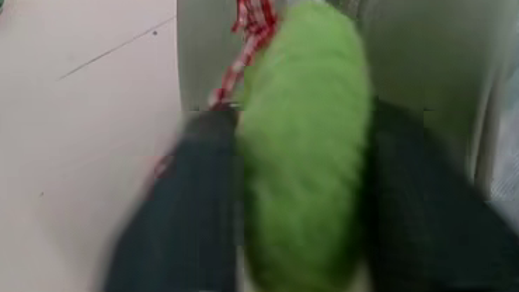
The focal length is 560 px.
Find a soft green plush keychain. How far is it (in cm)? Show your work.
Pixel: (303, 150)
Endpoints: (239, 147), (363, 157)
Size in pixels = √((363 - 239)² + (157 - 147)²) = 124 px
True size ≈ 1.7 cm
Depth = focal length × true size / size in pixels = 560 × 1.7 / 124 = 7.7 cm
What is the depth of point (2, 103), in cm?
29.2
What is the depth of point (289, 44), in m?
0.088
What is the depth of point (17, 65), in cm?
31.9
